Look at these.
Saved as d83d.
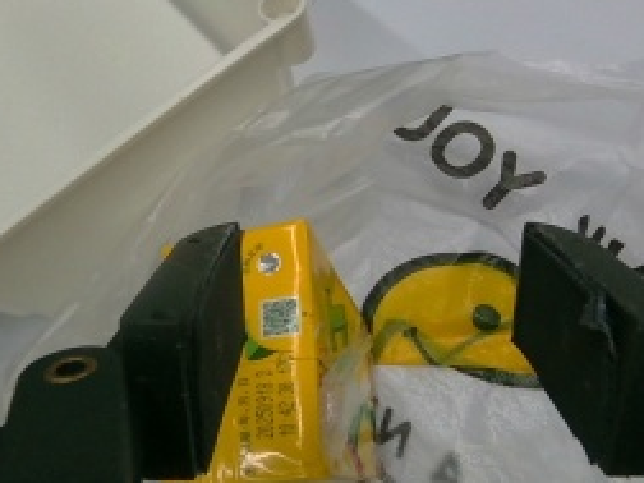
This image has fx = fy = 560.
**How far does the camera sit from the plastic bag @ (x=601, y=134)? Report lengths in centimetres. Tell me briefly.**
That's 22.0 centimetres.

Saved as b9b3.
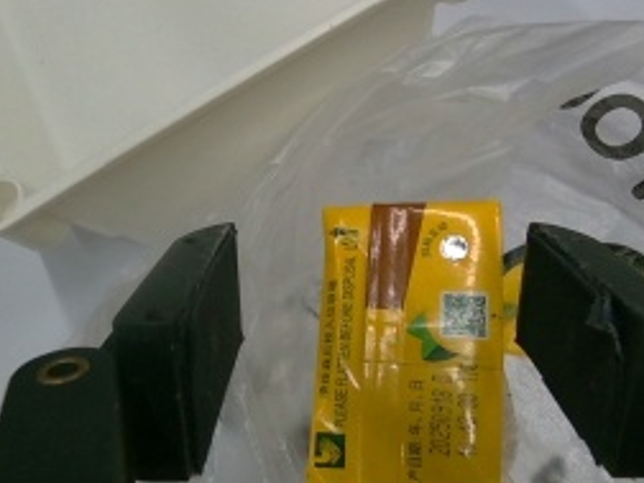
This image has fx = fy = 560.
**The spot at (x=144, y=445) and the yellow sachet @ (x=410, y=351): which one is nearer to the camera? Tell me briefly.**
The spot at (x=144, y=445) is closest.

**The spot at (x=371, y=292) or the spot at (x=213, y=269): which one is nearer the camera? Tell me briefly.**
The closer one is the spot at (x=213, y=269).

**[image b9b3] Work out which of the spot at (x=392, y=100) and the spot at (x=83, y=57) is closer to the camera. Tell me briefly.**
Should be the spot at (x=392, y=100).

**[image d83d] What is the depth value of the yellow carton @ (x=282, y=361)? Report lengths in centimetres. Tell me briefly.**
Around 13.1 centimetres.

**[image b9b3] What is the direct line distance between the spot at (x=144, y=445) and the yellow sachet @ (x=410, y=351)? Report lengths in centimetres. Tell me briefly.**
Roughly 5.7 centimetres.

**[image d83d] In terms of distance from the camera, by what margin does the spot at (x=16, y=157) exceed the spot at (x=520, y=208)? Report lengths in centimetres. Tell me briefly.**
Around 7.8 centimetres, I think.

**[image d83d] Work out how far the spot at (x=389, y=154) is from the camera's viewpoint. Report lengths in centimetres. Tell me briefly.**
It's about 25.8 centimetres away.

